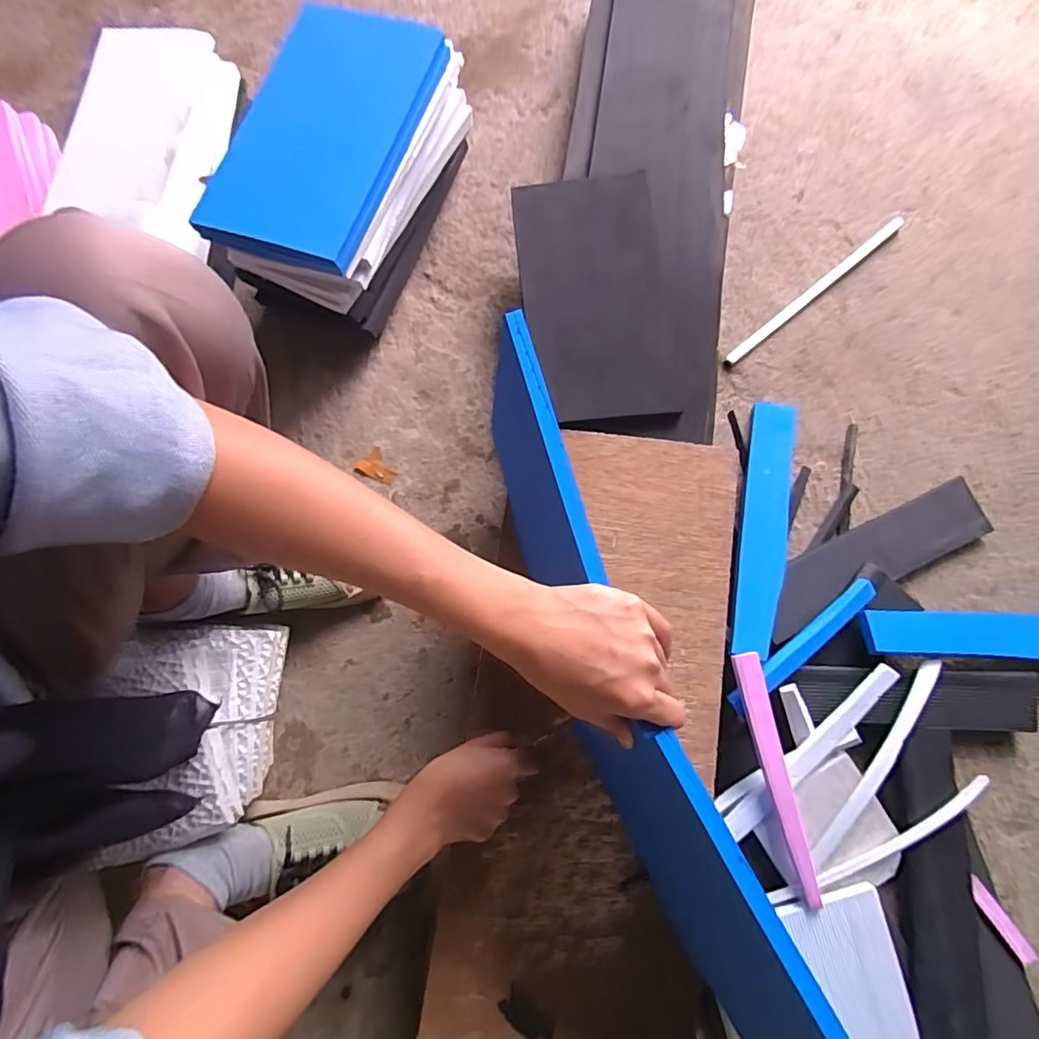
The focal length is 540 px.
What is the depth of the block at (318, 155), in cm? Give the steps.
Endpoints: (385, 15), (265, 259)
Actual span: about 26.6 cm
Span in pixels = sqrt((385 - 265)^2 + (259 - 15)^2) = 272 px
Depth = focal length * actual span / span in pixels = 540 * 26.6 / 272 = 52.8 cm
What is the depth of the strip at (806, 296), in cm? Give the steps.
Endpoints: (724, 366), (904, 218)
Actual span: about 27.9 cm
Span in pixels = sqrt((904 - 724)^2 + (366 - 218)^2) = 233 px
Depth = focal length * actual span / span in pixels = 540 * 27.9 / 233 = 64.7 cm
